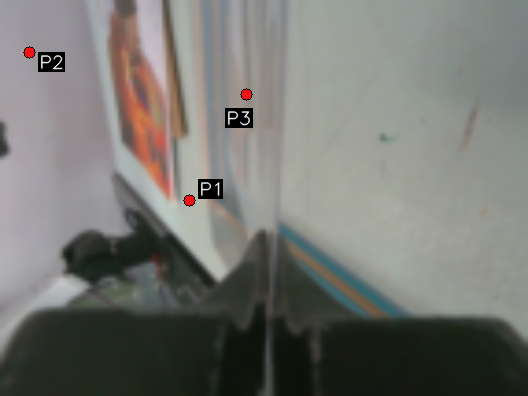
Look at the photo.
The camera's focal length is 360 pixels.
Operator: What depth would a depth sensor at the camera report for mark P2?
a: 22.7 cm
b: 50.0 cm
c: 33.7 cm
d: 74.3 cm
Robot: d
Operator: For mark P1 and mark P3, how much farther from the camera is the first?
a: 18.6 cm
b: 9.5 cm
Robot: a
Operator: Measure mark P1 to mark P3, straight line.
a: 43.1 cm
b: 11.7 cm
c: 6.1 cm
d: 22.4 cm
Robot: d
